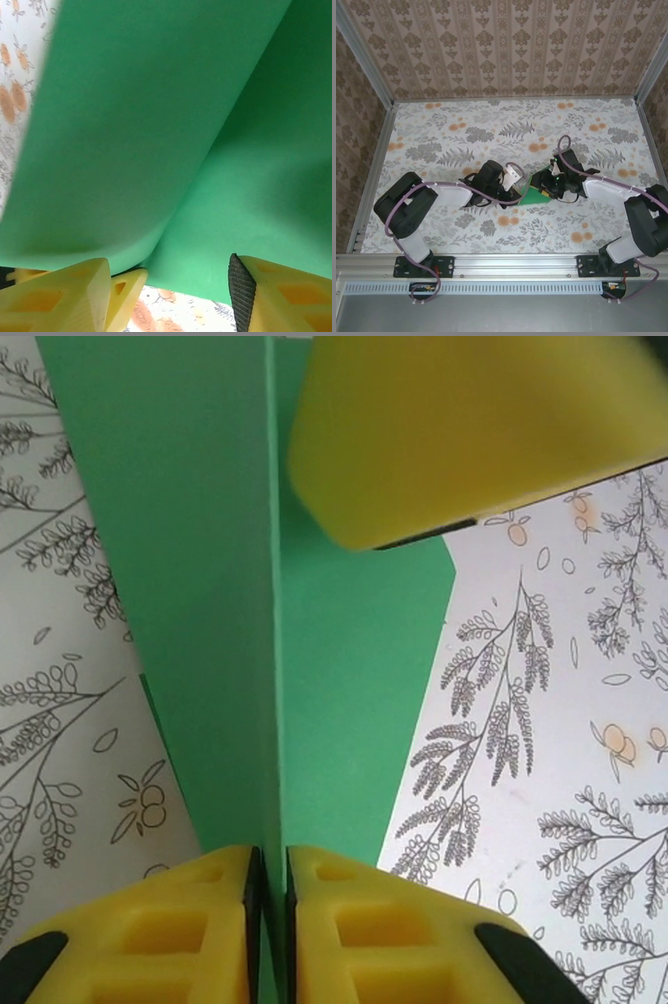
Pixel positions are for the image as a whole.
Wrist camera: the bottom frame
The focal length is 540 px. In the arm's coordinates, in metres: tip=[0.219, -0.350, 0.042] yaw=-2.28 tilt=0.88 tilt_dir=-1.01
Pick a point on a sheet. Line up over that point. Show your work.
Sheet: at (187, 545)
Spot straight below the gripper: (270, 868)
Error right in the image ≈ -0.014 m
Error up in the image ≈ 0.075 m
Image right, in the arm's axes = (cos(yaw), sin(yaw)) = (cos(-2.28), sin(-2.28)) = (-0.651, -0.759)
Image up, in the arm's axes = (-sin(yaw), cos(yaw)) = (0.759, -0.651)
Move = error right · image right + error up · image up = -0.014 · (-0.651, -0.759) + 0.075 · (0.759, -0.651) = (0.066, -0.038) m
Goal = tip + move = (0.219, -0.350) + (0.066, -0.038) = (0.285, -0.388) m
Distance to move = √(0.066² + (-0.038)²) = 0.076 m
Lined up before moving (within 0.02 m)? 0.076 ≥ 0.02, so no
